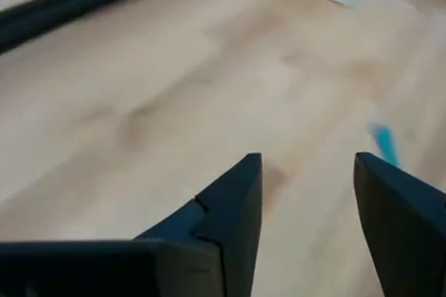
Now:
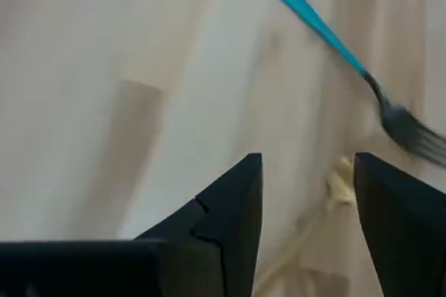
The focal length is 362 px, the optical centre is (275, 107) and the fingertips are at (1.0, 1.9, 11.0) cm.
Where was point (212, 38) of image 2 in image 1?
[327, 155]
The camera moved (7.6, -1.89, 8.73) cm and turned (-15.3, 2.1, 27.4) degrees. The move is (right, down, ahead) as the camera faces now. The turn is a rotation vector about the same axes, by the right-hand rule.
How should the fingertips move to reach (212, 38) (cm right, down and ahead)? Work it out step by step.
In image 1: (327, 155)
Lens distortion: small
With the camera's turn undone = (327, 155) rotated by (15.3, -2.1, -27.4) degrees = (308, 35)
Disparity in x = 308 - 212 = 96 px
Pixels from centre = 308 - 275 = 33 px
Depth = (focal length * move right - pixels from centre * move ahead) / disparity = (362 * 7.6 - 33 * 8.73) / 96 = (2751.2 - 288.09) / 96 = 2463.11 / 96 = 25.7 cm
Right of the camera = (x - centre x) * depth / focal length = (212 - 275) * 25.7 / 362 = -4.5 cm
Down from the camera = (y - centre y) * depth / focal length = (38 - 107) * 25.7 / 362 = -4.9 cm
From the fingertips = (right, down, depth) - fingertips = (-4.5, -4.9, 25.7) - (1.0, 1.9, 11.0) = (-5.5, -6.8, 14.7) cm
Would closing now pinch that exact spot? no
